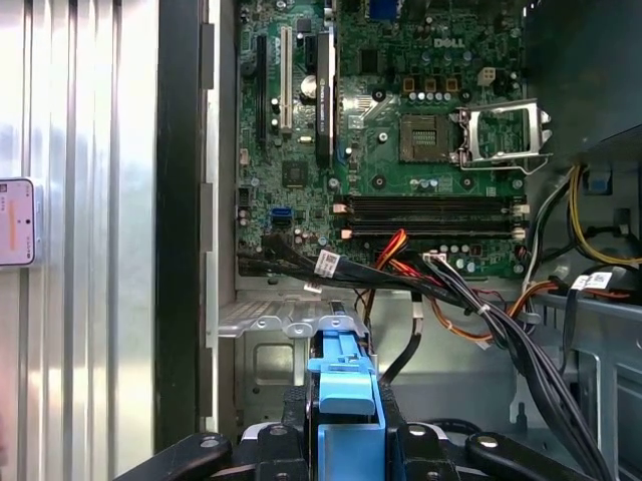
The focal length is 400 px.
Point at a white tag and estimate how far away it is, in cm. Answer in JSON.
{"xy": [328, 260], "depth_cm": 26.1}
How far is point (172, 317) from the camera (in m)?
0.176
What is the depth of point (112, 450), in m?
0.348
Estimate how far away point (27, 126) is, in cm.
35.2
